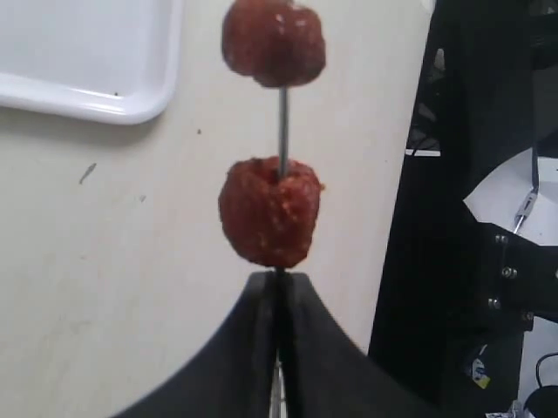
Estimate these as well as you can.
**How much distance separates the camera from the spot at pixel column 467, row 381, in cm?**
44.1

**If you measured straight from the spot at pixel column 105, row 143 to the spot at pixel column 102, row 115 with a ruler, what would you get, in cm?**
1.6

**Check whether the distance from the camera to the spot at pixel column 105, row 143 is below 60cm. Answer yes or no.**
Yes

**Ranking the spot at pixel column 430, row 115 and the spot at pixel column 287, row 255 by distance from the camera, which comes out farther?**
spot at pixel column 430, row 115

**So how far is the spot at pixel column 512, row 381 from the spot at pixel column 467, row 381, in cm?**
6.7

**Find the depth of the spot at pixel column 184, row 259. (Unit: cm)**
25.6

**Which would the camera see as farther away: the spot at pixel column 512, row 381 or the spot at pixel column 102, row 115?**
spot at pixel column 512, row 381

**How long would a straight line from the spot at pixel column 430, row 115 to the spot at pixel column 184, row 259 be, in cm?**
35.5

